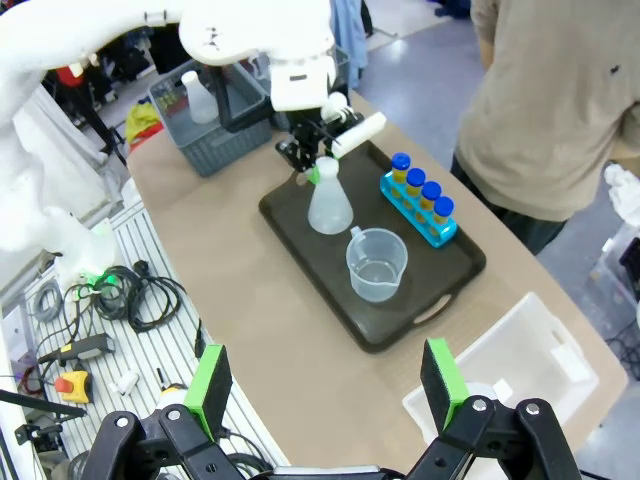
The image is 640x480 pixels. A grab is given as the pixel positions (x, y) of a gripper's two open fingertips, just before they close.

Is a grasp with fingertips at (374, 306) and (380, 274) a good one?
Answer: Yes

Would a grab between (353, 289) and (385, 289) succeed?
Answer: No

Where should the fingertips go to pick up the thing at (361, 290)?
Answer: [[346, 282], [401, 289]]

